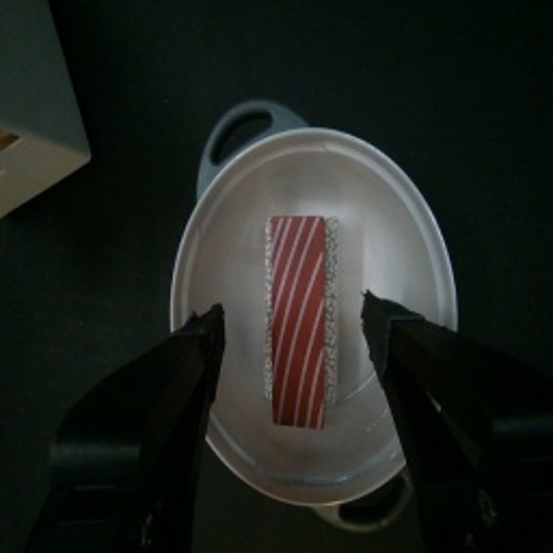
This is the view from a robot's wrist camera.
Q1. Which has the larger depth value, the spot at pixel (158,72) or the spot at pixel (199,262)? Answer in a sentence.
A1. Of the spot at pixel (158,72) and the spot at pixel (199,262), the one farther from the camera is the spot at pixel (158,72).

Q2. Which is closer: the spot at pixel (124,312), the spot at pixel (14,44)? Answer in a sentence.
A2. Comparing the spot at pixel (124,312) with the spot at pixel (14,44), the nearer to the camera is the spot at pixel (14,44).

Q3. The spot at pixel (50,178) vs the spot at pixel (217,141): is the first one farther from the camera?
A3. Yes.

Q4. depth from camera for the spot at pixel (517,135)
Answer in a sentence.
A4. The depth at the spot at pixel (517,135) is 17.4 cm.

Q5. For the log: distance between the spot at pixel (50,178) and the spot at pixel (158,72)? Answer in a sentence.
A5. The spot at pixel (50,178) and the spot at pixel (158,72) are 8.0 cm apart.

